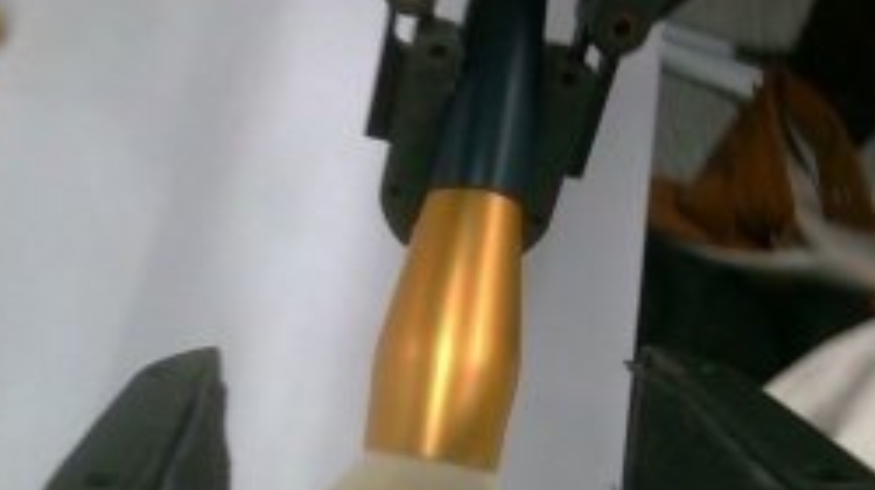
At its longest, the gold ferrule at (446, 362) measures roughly 4.6 cm.
